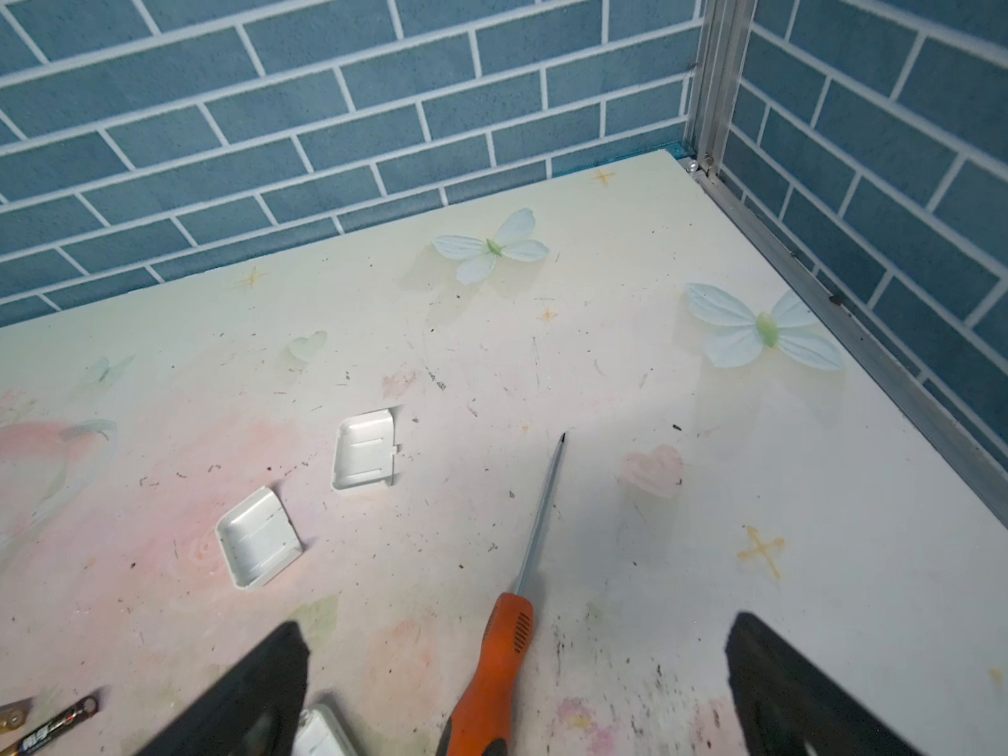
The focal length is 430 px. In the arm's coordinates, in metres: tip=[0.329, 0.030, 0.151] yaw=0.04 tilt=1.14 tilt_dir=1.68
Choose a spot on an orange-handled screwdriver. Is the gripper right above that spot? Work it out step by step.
Orange-handled screwdriver: at (487, 681)
Where the gripper would land: (554, 701)
Error right in the image ≈ -0.027 m
Error up in the image ≈ 0.005 m
Image right, in the arm's axes = (cos(yaw), sin(yaw)) = (cos(0.04), sin(0.04)) = (0.999, 0.040)
Image up, in the arm's axes = (-sin(yaw), cos(yaw)) = (-0.040, 0.999)
Move = error right × image right + error up × image up = -0.027 × (0.999, 0.040) + 0.005 × (-0.040, 0.999) = (-0.027, 0.004) m
Goal = tip + move = (0.329, 0.030) + (-0.027, 0.004) = (0.302, 0.034) m
Distance to move = √((-0.027)² + 0.004²) = 0.027 m
Lined up (within 0.02 m)? 0.027 ≥ 0.02, so no
